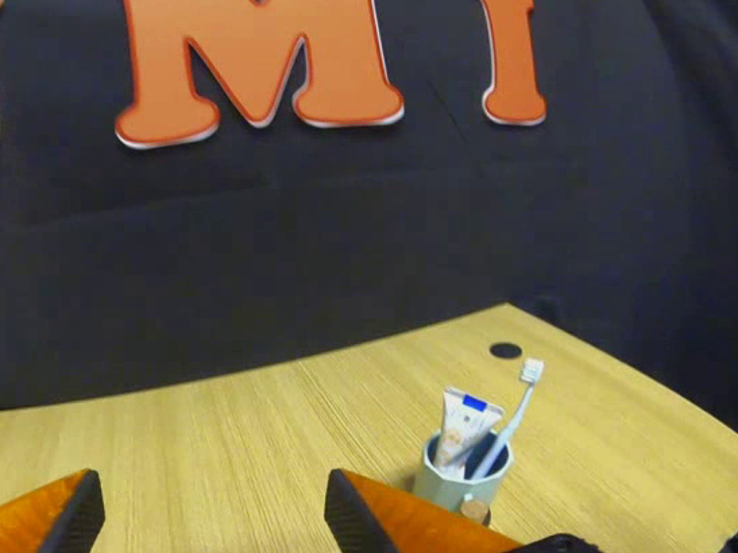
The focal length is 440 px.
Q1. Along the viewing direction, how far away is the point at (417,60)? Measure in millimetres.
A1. Roughly 470 millimetres.

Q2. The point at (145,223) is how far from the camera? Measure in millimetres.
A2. Roughly 397 millimetres.

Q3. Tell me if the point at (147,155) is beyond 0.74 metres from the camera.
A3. No.

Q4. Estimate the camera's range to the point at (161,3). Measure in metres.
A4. Roughly 0.311 metres.

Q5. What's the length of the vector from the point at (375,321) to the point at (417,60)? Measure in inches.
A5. Roughly 15.2 inches.

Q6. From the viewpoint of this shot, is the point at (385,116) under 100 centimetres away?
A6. Yes.

